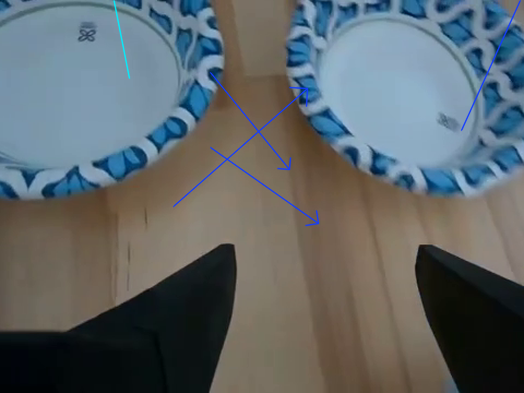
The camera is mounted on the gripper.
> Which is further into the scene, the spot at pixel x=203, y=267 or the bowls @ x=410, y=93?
The bowls @ x=410, y=93
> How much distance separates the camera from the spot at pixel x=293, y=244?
22.2cm
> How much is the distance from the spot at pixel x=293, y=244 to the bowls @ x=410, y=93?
15.2cm
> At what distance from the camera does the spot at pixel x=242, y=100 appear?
25.2cm
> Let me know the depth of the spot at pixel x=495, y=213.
24.1cm
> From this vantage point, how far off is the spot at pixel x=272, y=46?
26.9cm
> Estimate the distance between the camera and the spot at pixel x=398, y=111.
25.9cm
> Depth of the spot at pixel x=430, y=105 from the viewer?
26.3cm
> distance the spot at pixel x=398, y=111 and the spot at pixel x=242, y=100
11.6cm
